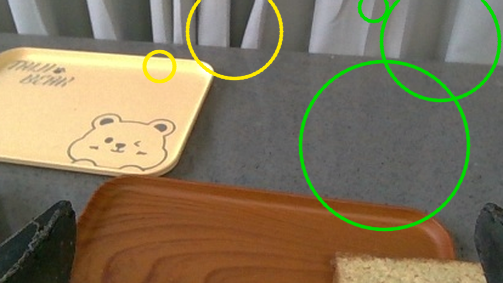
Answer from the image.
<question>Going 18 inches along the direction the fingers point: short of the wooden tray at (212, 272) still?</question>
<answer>no</answer>
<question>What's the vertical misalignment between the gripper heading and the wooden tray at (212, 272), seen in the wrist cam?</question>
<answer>down: 9.0 inches</answer>
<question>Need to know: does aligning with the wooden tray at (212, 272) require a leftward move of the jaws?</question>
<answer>yes</answer>
